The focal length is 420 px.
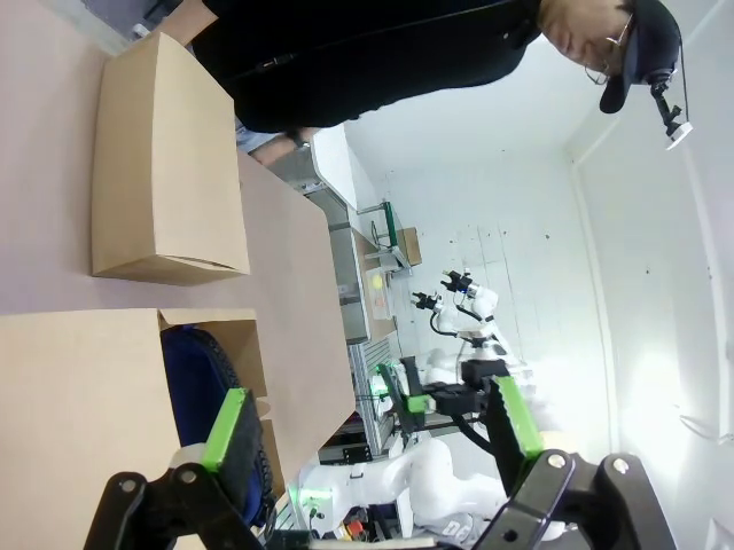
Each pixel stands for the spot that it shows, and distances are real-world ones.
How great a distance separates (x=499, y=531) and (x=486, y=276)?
327.3 cm

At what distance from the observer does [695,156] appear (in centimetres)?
160.6

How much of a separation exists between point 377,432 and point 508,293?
1713 millimetres

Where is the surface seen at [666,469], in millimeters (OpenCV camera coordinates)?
(1986, 1246, 2037)

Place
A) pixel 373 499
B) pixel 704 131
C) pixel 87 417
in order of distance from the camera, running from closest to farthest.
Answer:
1. pixel 87 417
2. pixel 373 499
3. pixel 704 131

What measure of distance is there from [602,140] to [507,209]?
97.2 cm

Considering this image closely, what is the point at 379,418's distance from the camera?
81.66 inches

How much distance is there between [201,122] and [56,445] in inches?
13.79

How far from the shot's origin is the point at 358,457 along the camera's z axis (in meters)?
2.048

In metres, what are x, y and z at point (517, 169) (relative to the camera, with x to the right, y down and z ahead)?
(1.262, -0.939, 3.242)

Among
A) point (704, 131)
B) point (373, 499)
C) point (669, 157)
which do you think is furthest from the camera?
point (669, 157)

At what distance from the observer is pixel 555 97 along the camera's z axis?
8.133 ft

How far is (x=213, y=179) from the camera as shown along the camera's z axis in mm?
423

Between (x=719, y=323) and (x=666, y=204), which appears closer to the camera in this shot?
(x=719, y=323)

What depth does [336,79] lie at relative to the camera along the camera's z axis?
0.639 metres

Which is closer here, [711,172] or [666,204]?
[711,172]

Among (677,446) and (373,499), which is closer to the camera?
(373,499)

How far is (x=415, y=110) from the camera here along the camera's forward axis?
261.5 centimetres

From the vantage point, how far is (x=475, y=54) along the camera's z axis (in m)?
0.578

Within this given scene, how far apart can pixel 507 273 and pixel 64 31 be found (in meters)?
3.234

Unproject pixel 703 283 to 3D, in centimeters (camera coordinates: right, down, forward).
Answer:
(179.8, 1.3, 170.4)

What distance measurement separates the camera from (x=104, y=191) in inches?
12.90

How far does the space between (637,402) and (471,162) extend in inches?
91.57
